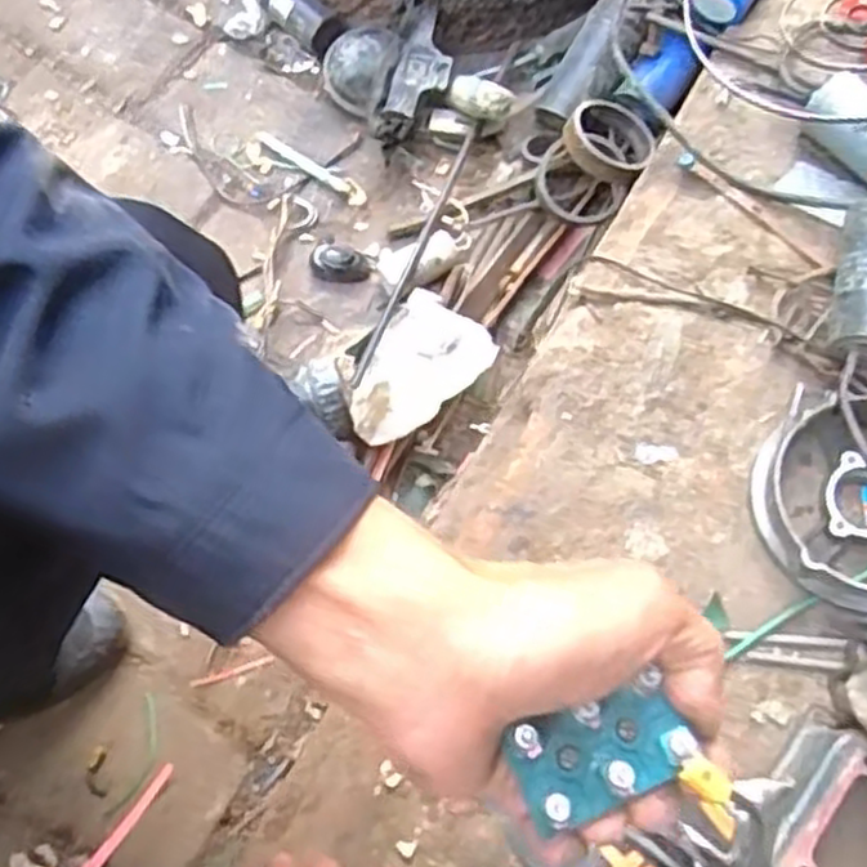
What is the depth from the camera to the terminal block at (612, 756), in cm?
30.3
